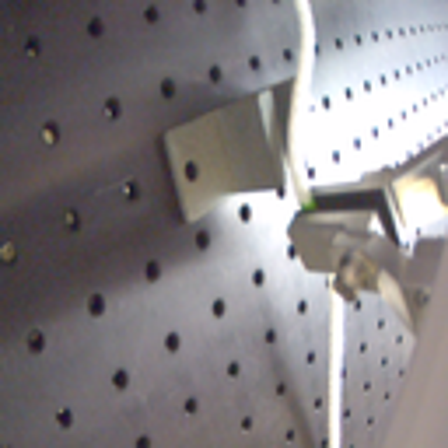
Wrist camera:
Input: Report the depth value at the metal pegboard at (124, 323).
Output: 13.3 cm
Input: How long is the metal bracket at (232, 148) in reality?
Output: 4.5 cm
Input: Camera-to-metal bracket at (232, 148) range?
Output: 15.3 cm
